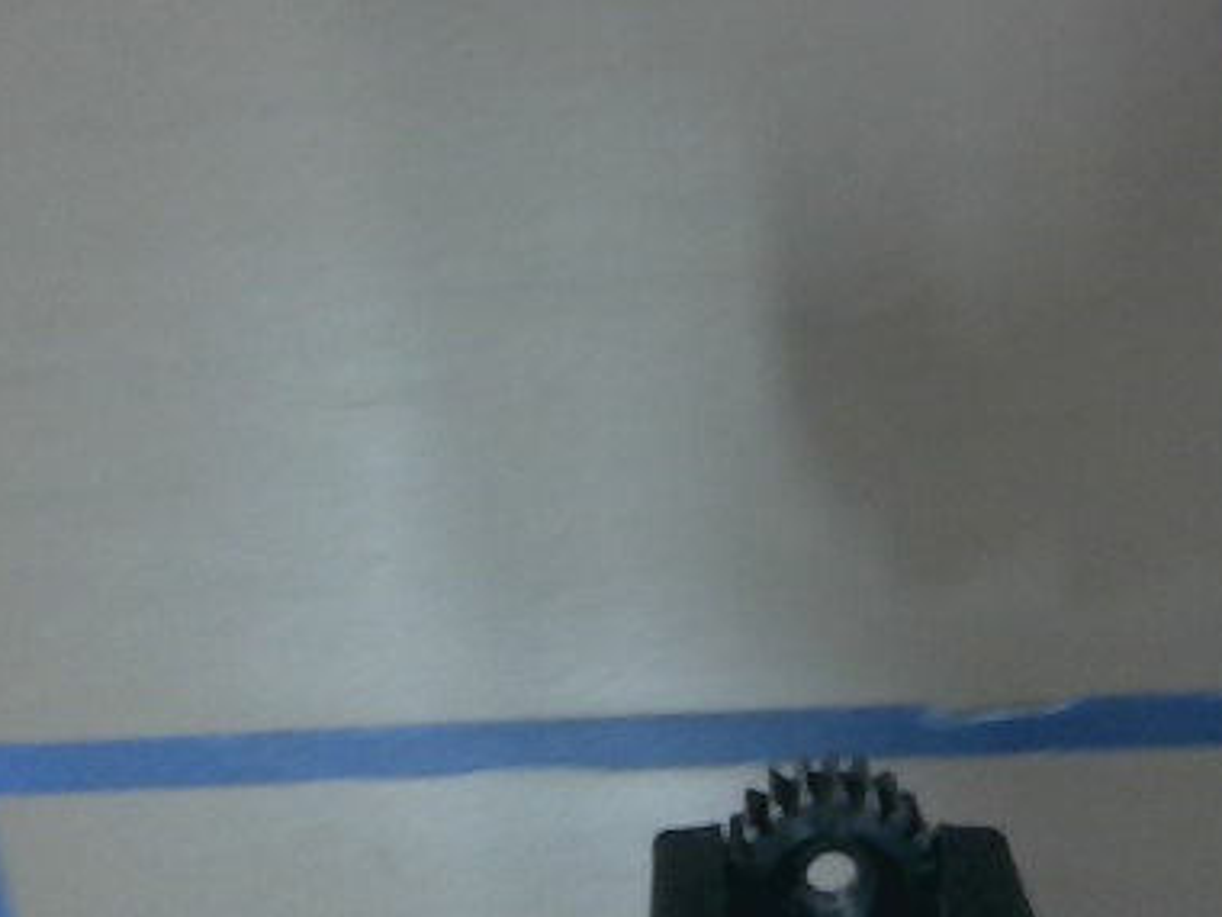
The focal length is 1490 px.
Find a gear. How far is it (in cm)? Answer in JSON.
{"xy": [837, 879], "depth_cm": 15.2}
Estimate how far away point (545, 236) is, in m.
0.232
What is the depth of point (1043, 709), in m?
0.241
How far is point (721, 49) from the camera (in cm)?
22.3
